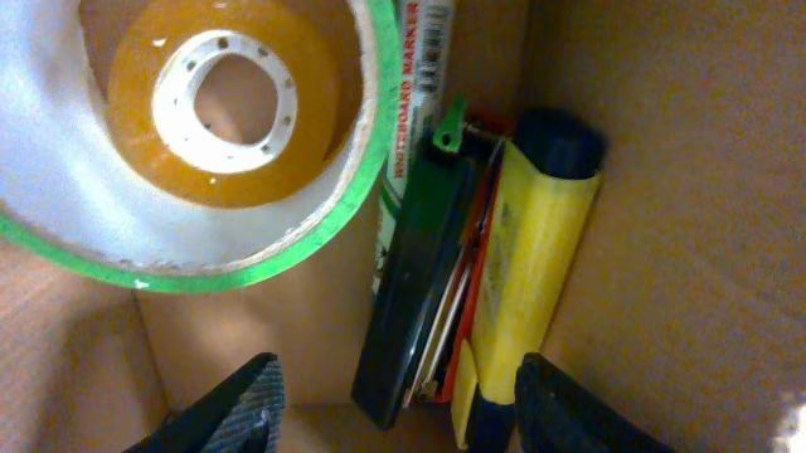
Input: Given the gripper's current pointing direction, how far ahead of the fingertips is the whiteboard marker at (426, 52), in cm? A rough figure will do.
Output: 4 centimetres
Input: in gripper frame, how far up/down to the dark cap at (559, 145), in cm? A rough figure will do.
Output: 5 centimetres up
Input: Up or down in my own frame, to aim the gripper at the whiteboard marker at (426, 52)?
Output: up
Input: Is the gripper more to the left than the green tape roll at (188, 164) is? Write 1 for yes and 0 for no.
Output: 0
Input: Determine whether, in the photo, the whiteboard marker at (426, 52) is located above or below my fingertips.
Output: above
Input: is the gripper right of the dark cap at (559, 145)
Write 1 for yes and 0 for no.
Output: 0
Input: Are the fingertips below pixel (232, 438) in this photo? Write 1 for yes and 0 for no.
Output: 0
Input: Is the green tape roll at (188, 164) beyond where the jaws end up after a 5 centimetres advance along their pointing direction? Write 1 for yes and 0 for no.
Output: 0
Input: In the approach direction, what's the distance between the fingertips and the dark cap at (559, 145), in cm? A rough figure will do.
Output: 1 centimetre
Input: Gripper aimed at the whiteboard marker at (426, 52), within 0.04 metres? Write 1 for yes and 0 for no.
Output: 0
